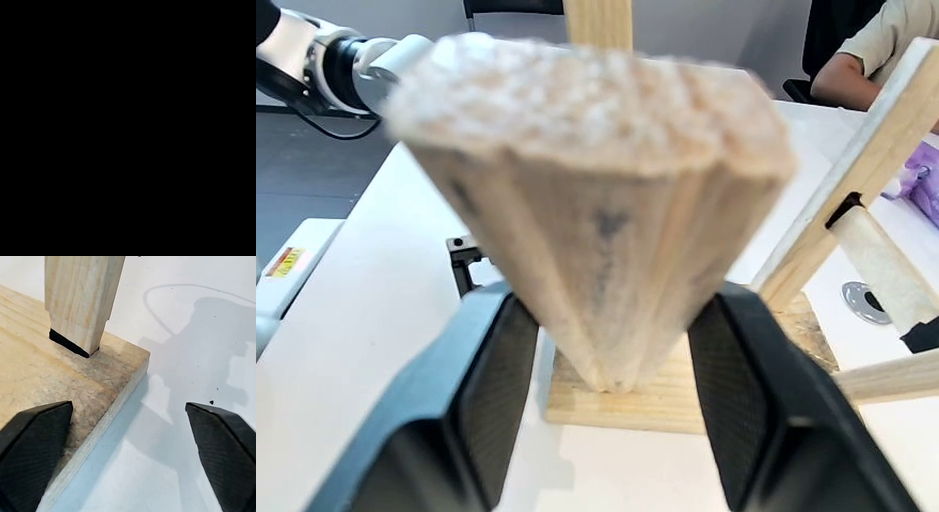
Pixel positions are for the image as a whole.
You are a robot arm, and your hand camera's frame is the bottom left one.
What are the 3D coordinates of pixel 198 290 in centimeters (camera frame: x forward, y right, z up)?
(24.9, 10.4, 13.7)

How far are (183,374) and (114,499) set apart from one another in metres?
0.120

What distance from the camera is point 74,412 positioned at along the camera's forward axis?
3.82 inches

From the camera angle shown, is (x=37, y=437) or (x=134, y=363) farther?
(x=134, y=363)

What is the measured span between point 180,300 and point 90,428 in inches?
8.67

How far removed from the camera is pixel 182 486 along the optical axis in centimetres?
10.3

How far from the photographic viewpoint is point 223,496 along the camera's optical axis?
0.204ft

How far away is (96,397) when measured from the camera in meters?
0.106

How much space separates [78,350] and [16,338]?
5.4cm

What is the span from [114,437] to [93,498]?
0.135ft

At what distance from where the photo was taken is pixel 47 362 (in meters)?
0.121

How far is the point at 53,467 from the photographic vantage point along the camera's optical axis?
0.245ft

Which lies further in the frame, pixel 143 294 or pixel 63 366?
pixel 143 294

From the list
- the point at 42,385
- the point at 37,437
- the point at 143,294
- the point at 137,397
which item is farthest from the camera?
the point at 143,294

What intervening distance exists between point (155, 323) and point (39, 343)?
0.135 meters

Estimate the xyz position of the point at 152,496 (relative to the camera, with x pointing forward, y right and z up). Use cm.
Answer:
(9.9, 1.6, -7.2)

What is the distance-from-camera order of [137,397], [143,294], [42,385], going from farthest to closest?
[143,294] > [137,397] > [42,385]

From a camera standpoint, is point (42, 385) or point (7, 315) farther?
point (7, 315)

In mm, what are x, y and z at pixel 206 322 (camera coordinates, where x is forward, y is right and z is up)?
(209, 98, 77)

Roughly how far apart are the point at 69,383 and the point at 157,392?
2.97 inches

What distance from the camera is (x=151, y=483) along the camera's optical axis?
0.104 meters

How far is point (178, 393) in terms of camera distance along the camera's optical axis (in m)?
0.145

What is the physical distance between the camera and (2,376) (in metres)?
0.109
